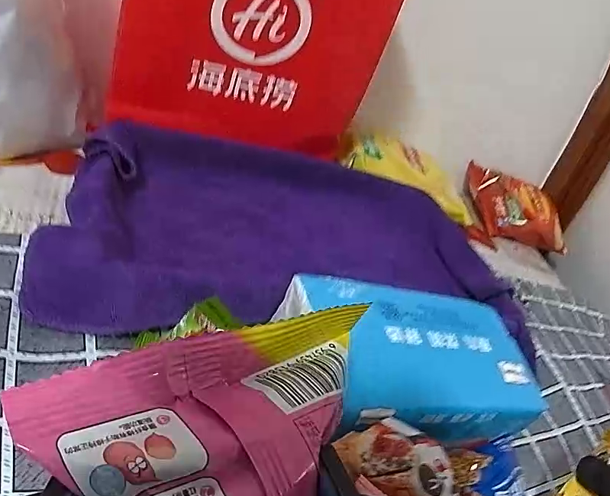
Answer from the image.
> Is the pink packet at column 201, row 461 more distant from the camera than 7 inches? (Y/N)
N
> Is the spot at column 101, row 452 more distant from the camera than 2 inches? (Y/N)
Y
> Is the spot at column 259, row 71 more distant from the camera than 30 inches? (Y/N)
N
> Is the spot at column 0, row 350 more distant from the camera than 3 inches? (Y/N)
Y
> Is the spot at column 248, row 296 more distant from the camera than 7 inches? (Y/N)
Y
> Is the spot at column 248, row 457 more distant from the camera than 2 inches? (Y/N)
Y
